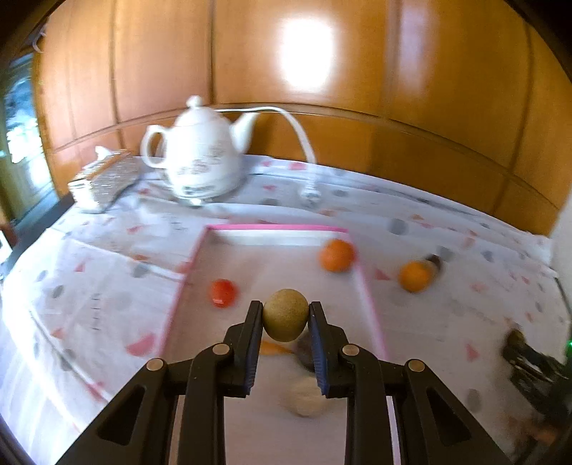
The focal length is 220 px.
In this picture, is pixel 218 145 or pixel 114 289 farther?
pixel 218 145

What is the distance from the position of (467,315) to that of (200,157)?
0.472 m

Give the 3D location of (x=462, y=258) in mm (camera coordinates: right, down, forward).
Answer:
(319, 18, 296)

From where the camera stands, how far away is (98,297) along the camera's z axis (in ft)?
0.698

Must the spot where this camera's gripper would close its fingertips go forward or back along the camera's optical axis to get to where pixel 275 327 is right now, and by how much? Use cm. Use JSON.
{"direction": "back", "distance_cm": 2.5}

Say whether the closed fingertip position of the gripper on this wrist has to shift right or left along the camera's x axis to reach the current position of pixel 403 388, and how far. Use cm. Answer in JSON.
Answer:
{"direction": "right", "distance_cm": 4.4}

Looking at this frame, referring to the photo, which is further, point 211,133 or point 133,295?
point 211,133

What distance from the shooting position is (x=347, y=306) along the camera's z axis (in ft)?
0.731

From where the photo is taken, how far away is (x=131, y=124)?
0.474m

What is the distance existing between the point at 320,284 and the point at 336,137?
0.332 m

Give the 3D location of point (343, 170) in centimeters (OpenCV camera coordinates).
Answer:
(12.3, -16.2, 42.7)

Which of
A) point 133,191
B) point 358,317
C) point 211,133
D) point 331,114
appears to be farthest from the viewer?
point 133,191

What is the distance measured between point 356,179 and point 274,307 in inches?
15.66

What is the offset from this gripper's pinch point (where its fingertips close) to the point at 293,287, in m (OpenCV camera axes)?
(0.010, 0.008, 0.111)

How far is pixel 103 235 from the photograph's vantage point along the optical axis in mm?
312

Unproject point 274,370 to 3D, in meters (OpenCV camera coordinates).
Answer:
(-0.009, 0.107, 0.171)

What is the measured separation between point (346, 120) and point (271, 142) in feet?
0.567

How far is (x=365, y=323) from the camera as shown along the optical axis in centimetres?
20.0

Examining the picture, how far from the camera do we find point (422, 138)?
36.1 centimetres

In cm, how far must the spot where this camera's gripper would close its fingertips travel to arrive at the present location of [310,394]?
7.5

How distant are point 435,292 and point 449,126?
0.363m

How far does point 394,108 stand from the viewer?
13.40 inches

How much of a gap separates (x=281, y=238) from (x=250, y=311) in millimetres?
187

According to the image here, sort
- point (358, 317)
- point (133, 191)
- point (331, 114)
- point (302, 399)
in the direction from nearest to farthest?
point (302, 399) < point (358, 317) < point (331, 114) < point (133, 191)

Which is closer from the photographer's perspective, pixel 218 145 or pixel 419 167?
pixel 218 145

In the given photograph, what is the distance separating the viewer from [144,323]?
19.7 centimetres

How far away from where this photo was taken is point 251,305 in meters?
0.112
